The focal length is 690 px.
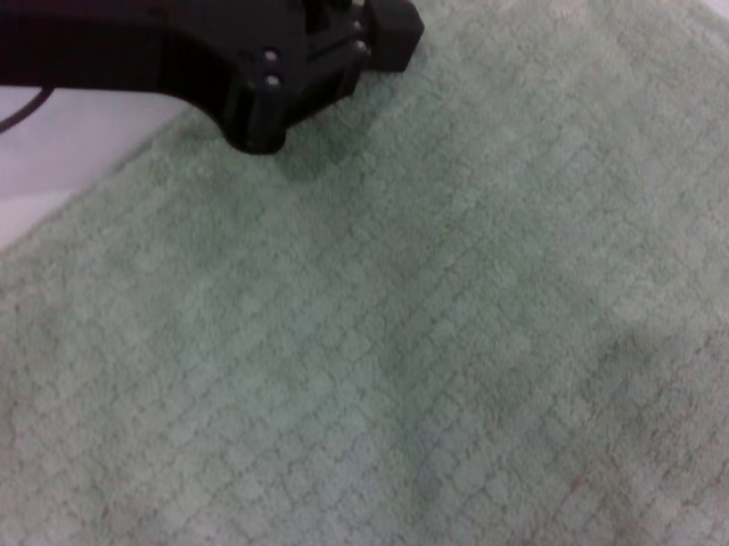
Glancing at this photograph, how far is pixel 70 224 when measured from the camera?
234 millimetres

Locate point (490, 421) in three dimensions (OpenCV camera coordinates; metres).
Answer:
(0.036, 0.045, 0.210)

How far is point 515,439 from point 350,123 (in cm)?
12.1

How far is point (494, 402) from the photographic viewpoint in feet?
0.696

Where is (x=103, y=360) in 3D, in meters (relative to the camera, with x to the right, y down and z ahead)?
(-0.085, 0.027, 0.220)

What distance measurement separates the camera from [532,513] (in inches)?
7.95

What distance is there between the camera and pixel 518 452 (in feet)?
0.681

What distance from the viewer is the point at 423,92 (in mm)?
247

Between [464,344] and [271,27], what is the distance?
0.362ft

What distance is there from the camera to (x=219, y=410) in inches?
8.41

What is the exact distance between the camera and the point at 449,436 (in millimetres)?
210

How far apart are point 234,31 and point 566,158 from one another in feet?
0.390

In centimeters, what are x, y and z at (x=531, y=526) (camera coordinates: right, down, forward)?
(4.6, 7.3, 20.1)

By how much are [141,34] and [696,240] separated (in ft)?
0.592

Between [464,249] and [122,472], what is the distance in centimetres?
12.7

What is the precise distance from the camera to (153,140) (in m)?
0.244

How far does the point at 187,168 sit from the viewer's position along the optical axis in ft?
0.786

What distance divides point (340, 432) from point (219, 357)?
0.148 feet
